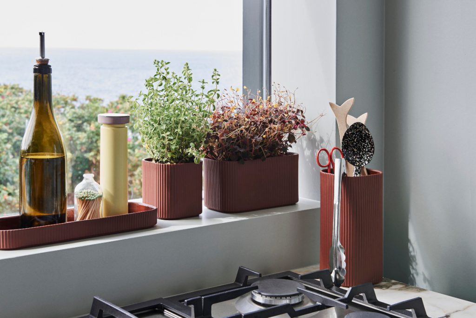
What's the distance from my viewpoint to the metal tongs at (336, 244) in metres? It's about 1.51 metres away.
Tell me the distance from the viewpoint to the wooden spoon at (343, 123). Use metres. Roughly 1.60 metres from the viewpoint.
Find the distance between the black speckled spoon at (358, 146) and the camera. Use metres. I'd estimate 1.54 metres.
